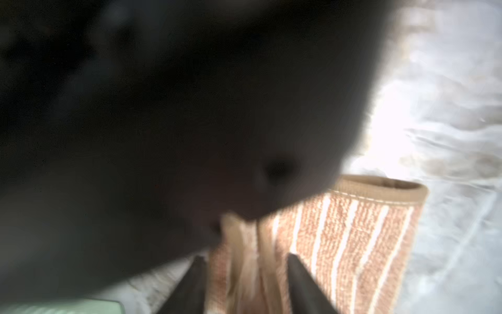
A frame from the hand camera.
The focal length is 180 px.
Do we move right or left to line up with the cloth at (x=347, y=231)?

Right

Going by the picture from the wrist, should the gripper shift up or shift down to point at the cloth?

Up

